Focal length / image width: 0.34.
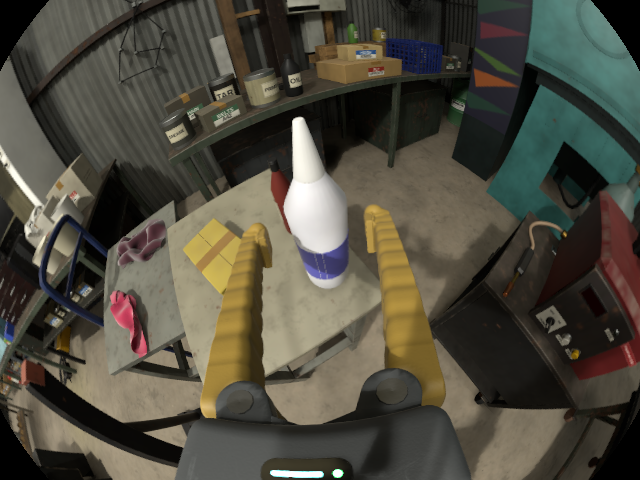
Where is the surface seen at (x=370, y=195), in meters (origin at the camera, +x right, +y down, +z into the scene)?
(0.385, -0.339, 1.609)

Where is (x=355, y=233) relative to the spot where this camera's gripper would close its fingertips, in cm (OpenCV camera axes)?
(23.7, -3.4, 119.0)

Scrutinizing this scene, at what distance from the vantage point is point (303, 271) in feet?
1.26

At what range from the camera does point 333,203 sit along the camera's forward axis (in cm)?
21.7

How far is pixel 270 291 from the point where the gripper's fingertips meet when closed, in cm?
18.8

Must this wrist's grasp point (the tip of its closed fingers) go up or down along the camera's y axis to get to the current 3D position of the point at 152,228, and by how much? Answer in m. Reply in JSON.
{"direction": "up", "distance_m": 0.032}

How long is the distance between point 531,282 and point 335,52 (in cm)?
166.7

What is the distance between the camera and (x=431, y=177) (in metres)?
1.66

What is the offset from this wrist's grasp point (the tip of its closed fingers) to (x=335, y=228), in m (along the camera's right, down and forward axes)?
(0.020, -0.004, 0.001)

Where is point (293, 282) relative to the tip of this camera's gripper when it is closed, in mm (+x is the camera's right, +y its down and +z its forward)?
(-43, 83, 141)

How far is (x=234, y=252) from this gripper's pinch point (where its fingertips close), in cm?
21.3

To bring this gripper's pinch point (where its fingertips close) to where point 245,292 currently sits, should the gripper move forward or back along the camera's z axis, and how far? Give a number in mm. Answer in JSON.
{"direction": "back", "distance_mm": 117}

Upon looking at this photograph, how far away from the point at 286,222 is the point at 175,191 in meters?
2.03

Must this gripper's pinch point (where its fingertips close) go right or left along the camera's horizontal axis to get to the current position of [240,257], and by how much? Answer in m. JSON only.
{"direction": "left", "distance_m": 0.060}

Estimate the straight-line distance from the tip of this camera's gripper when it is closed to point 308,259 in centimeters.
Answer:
6.3

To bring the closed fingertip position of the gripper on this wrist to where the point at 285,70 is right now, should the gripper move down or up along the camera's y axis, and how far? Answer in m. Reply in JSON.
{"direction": "up", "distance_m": 0.825}

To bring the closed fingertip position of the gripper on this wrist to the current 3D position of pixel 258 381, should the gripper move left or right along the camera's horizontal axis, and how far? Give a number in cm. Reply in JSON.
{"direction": "left", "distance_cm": 2.2}

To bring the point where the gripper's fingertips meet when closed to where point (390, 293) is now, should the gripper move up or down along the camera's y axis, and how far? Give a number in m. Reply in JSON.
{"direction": "down", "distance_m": 0.034}

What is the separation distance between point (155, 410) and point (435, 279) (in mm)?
1994

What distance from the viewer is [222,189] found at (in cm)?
190.7
